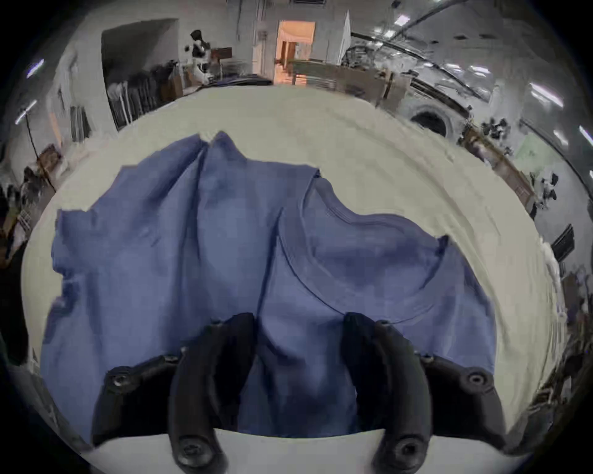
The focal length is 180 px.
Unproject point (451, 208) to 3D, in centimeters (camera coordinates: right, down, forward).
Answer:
(24.3, -4.6, 20.4)

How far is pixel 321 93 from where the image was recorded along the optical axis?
533 millimetres

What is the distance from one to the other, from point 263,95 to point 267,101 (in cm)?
8.7

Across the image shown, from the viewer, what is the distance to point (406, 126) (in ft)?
1.467

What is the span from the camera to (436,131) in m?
0.950

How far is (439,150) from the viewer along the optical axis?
0.372 m

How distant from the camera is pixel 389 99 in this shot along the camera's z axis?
0.994 m

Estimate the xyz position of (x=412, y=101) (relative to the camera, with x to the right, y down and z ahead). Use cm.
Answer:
(83.6, -98.6, 83.6)

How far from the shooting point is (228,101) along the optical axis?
1.121 ft

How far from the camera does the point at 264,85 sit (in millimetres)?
523

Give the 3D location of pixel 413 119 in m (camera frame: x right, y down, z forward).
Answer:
(0.896, -0.913, 0.958)

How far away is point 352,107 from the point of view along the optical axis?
0.437 metres

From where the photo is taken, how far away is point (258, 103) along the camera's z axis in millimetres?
335
